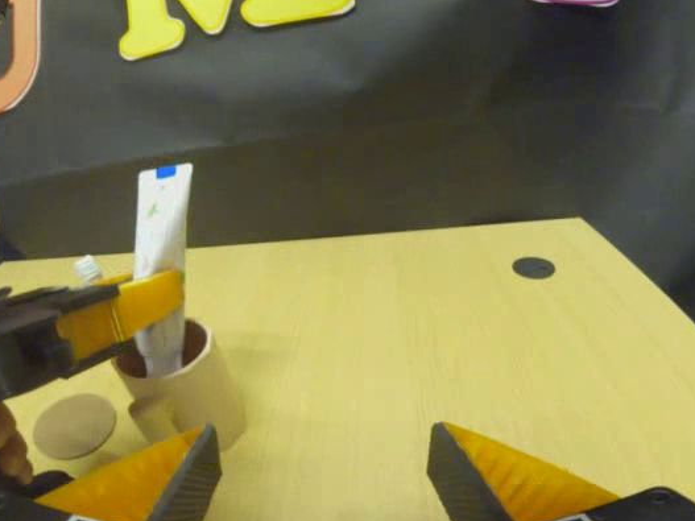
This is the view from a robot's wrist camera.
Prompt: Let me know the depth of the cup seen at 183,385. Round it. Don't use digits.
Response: twenty-five centimetres

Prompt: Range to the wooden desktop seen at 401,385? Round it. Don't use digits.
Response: thirty-three centimetres

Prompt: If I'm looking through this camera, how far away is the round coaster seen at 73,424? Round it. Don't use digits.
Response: twenty-nine centimetres

